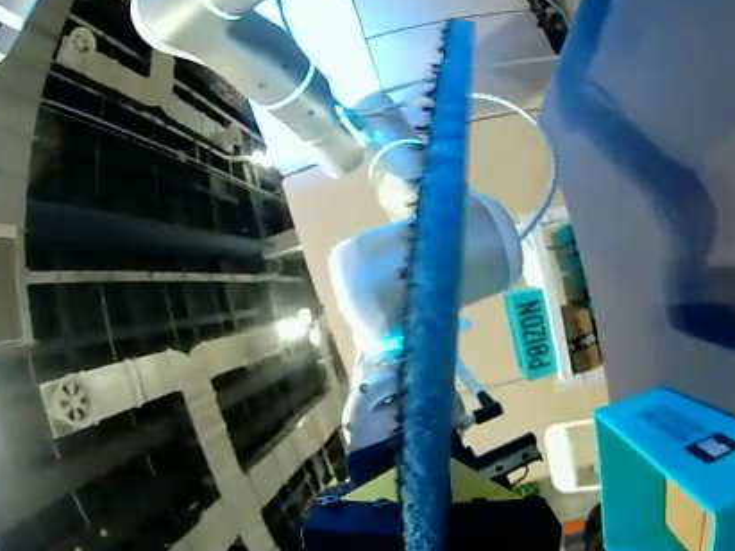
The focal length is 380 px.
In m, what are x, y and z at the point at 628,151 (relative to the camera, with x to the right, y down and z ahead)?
(0.384, -0.205, 0.455)

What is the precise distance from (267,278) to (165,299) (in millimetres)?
2215

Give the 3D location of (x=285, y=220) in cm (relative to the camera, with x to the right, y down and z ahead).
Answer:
(-155.9, -103.2, 697.2)

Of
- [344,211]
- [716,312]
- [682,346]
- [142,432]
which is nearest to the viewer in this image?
[716,312]

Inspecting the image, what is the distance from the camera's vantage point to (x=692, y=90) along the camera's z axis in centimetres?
25.9

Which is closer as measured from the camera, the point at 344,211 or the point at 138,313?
the point at 344,211

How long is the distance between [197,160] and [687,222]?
6.018 meters

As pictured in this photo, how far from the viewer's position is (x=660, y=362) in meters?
0.473

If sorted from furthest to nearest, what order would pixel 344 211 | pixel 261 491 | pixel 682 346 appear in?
pixel 261 491, pixel 344 211, pixel 682 346

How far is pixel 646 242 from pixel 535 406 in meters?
2.004

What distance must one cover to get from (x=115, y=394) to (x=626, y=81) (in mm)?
4640

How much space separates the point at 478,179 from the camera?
200.1cm

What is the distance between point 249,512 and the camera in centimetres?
442.3

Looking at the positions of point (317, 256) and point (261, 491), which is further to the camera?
point (261, 491)

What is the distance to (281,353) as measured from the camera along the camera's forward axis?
6279mm

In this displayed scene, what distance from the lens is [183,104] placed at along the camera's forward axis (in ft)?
16.521

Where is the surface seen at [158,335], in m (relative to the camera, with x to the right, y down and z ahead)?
(-2.665, 0.661, 4.206)

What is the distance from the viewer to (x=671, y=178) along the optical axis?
0.359 m

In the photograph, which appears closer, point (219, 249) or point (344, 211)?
point (344, 211)

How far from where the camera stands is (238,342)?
5.451 meters

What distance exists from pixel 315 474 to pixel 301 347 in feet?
7.598

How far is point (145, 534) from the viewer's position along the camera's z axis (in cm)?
296.7

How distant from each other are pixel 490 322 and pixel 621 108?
1.801 metres
